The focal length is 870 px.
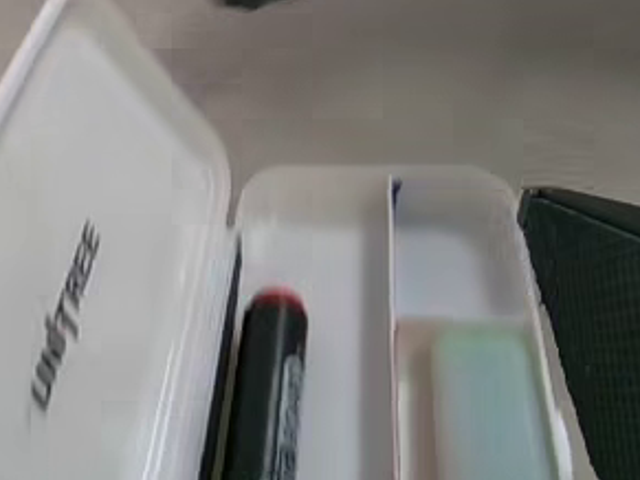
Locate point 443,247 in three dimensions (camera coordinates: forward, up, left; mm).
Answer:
(283, -2, -37)

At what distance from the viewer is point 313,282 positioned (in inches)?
10.80

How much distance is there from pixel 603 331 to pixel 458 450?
0.146m

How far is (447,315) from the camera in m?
0.264

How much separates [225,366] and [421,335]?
5.7 cm

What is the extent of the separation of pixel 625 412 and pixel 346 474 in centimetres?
15.0

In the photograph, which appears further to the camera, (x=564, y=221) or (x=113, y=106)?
(x=113, y=106)

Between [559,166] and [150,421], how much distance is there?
0.168 meters

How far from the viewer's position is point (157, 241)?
0.247m

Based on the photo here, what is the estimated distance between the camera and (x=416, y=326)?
0.860 feet

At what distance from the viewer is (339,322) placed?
264 mm

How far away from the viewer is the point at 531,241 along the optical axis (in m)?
0.107

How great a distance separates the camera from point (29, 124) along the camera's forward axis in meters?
0.194

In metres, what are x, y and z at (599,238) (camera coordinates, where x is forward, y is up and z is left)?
(0.092, 0.000, -0.027)

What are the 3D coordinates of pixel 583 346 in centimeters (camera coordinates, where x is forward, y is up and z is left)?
(9.6, -1.1, -2.7)

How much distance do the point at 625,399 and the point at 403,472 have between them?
14.8 centimetres

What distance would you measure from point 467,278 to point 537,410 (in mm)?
48

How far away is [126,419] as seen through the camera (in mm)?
217

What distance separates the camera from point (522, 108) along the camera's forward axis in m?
0.335
